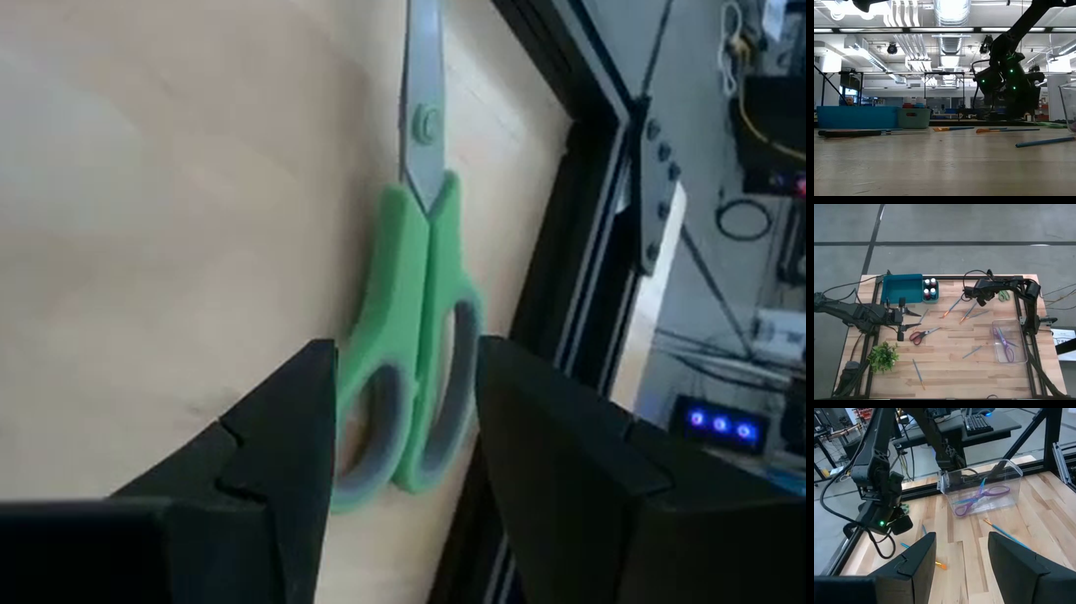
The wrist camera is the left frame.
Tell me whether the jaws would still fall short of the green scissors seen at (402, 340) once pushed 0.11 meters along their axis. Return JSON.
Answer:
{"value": false}
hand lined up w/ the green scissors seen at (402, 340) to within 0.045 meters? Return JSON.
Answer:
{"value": true}
